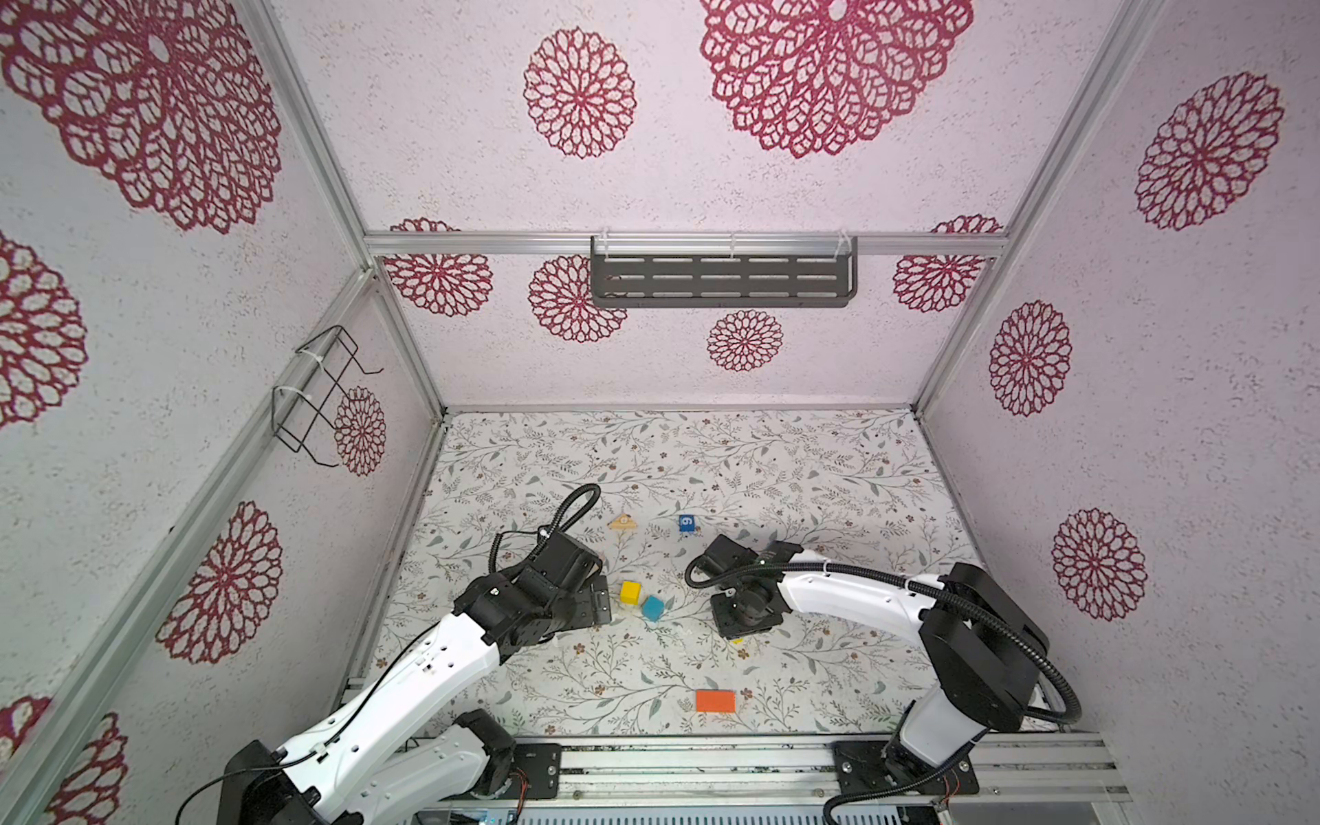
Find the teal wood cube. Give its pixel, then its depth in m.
(652, 608), 0.924 m
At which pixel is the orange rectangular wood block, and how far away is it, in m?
(706, 700), 0.820 m
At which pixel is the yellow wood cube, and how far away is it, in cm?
(630, 592), 91.3 cm
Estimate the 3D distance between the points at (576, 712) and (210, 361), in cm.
70.1
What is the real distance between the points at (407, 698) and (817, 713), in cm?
62.3
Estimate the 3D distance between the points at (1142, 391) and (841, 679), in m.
0.610
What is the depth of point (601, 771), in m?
0.768
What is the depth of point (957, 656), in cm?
44.6
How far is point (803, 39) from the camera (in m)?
0.732
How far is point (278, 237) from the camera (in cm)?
76.0
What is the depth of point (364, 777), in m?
0.438
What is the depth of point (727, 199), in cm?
90.5
